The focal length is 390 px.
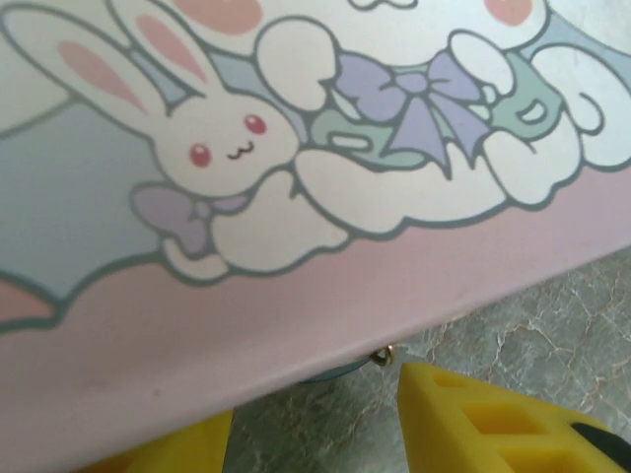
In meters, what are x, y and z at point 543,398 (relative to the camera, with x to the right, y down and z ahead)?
(0.079, 0.054, 0.129)

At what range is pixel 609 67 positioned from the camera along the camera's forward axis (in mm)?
62

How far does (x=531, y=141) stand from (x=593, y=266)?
133mm

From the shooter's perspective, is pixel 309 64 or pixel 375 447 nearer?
pixel 309 64

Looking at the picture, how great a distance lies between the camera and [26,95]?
0.033 metres

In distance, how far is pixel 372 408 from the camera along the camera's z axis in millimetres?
111

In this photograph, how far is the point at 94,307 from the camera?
3.1cm

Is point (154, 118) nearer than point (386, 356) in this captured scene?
Yes

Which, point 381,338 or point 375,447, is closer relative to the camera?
point 381,338

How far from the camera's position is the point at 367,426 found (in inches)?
4.30

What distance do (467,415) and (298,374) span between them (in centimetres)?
5.0

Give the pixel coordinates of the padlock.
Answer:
[330,372]

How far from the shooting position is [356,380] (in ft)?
0.367

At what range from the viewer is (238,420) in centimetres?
9.9

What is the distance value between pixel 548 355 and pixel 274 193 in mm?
138

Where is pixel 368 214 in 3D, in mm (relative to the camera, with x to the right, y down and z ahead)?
(6, -2, 41)

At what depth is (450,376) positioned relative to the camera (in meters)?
0.082

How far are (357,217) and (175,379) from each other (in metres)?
0.023
